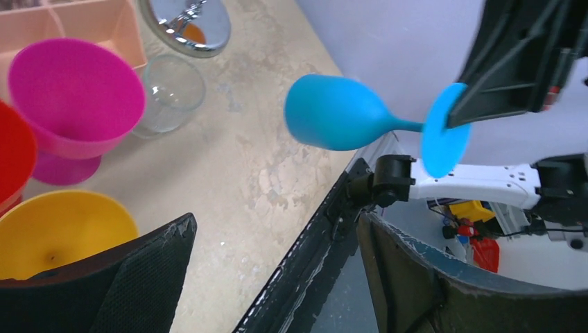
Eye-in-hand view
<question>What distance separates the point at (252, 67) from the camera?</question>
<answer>Roughly 564 mm from the viewpoint.</answer>
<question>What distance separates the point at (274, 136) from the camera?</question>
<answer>Roughly 557 mm from the viewpoint.</answer>
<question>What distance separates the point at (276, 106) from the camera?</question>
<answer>Roughly 579 mm from the viewpoint.</answer>
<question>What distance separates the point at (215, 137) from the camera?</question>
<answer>Roughly 473 mm from the viewpoint.</answer>
